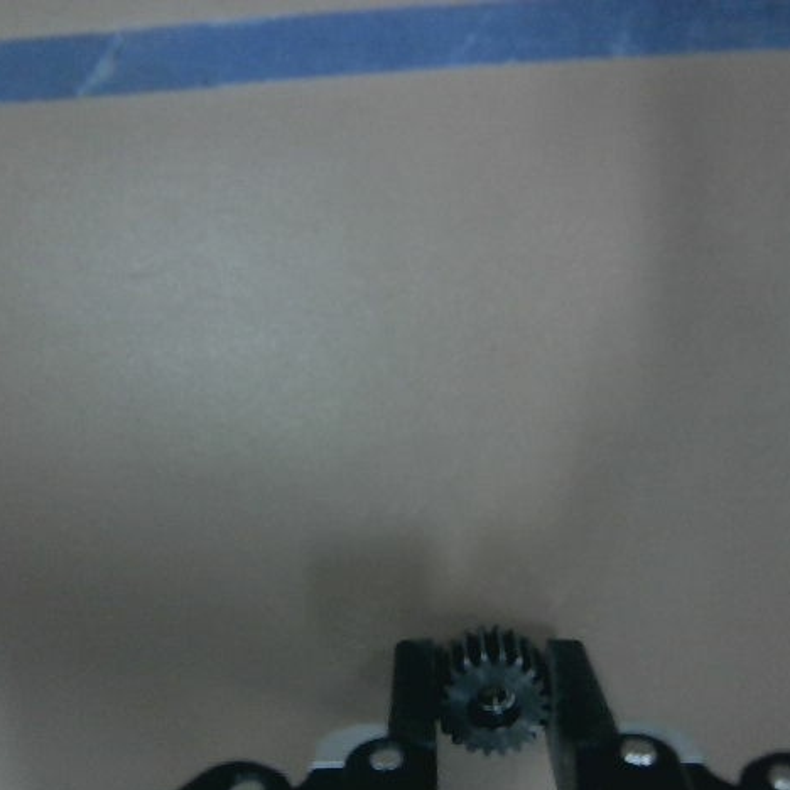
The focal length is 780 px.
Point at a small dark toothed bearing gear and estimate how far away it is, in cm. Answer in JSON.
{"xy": [497, 704], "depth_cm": 13.9}
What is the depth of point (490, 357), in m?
0.145
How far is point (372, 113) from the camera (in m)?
0.136
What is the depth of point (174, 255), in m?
0.141
